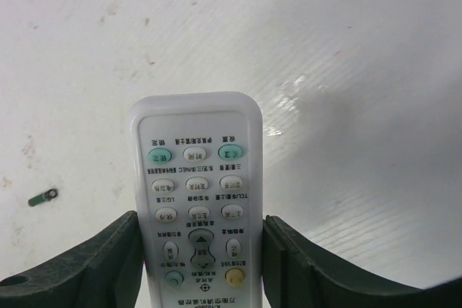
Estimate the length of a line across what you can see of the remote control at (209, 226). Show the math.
Physical span ≈ 4.7 cm
Endpoints: (140, 228), (262, 225)
Apparent span = √((262 - 140)² + (228 - 225)²) = 122 px
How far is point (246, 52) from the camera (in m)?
0.218
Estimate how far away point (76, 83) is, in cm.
29.8
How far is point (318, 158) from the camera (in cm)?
21.1
